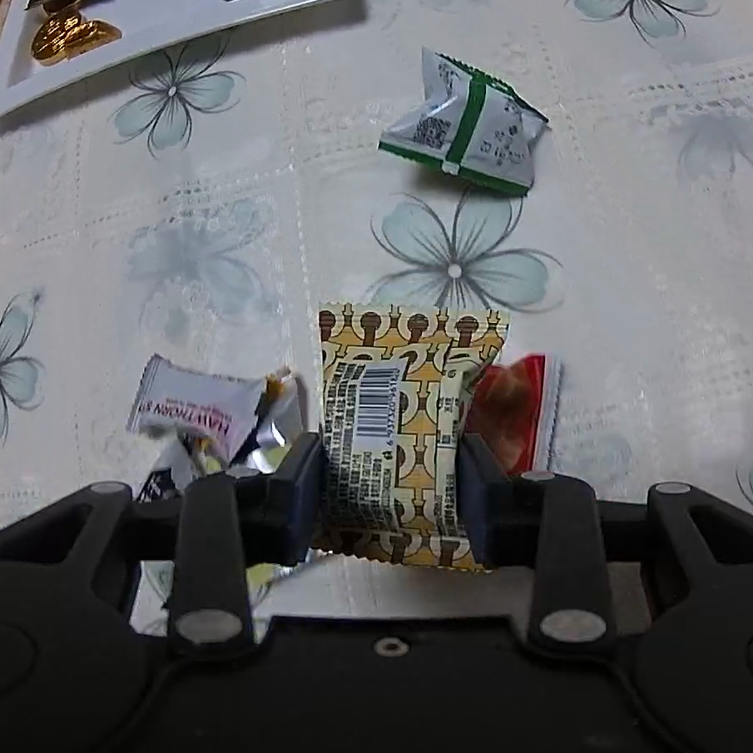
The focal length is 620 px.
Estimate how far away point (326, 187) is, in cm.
27.4
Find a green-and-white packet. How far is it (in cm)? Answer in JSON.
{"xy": [473, 128], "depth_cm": 23.4}
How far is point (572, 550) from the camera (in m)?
0.073
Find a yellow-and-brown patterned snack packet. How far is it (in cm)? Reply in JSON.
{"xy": [400, 369], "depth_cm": 14.2}
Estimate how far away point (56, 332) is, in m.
0.282
